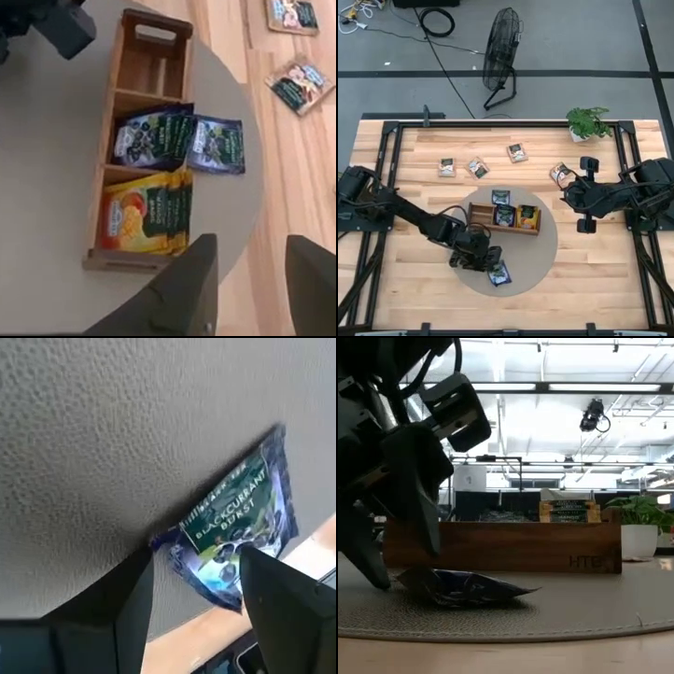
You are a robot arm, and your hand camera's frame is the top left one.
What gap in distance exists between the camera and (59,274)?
360mm

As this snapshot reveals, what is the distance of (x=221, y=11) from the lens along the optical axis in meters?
0.512

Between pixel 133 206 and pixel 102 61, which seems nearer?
pixel 133 206

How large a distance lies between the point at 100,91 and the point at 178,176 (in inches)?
5.95

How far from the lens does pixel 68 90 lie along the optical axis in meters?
0.430

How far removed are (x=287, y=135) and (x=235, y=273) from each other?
17.6 centimetres

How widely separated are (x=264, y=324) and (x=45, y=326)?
197 mm

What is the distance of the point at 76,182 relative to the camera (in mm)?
395

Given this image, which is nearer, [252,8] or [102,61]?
[102,61]

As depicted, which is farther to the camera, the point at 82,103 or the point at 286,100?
the point at 286,100

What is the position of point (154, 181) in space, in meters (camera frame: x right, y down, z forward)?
(-0.010, 0.012, 0.352)

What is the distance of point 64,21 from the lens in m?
0.348

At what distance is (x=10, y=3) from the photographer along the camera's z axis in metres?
0.323

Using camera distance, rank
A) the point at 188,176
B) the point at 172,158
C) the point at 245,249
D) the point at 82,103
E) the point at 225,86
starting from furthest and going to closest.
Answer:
the point at 225,86 → the point at 82,103 → the point at 245,249 → the point at 172,158 → the point at 188,176

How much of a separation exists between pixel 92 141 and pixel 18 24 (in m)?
0.121

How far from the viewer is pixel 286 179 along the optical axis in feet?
1.444

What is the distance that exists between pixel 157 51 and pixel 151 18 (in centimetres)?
4.4

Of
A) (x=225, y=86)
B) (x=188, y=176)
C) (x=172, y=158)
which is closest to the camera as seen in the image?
(x=188, y=176)

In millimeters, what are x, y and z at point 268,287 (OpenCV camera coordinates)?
(101, 120, 390)

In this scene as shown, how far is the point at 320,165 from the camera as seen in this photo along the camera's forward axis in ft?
1.497

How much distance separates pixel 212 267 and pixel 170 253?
0.244 meters

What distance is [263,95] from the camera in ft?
1.567

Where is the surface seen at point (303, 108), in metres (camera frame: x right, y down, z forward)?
(0.164, -0.072, 0.476)
